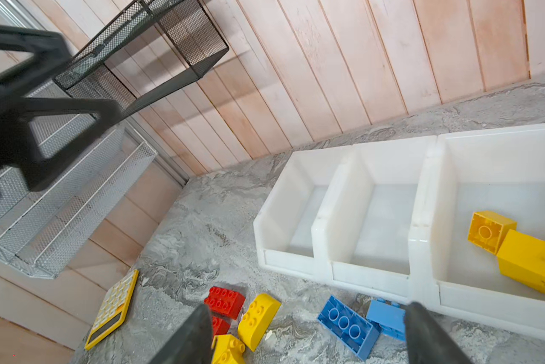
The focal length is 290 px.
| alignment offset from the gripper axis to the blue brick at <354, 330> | 5.3 centimeters right / 21.0 centimeters down. |
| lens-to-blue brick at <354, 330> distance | 31.0 centimeters. |
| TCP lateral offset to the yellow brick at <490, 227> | 19.4 centimeters right. |
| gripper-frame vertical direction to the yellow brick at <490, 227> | Down. |
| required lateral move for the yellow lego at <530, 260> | Right. |
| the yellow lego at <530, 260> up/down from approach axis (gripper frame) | 10.6 centimeters down. |
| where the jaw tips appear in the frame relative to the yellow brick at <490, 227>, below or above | Below. |
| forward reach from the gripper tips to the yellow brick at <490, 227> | 17.0 centimeters. |
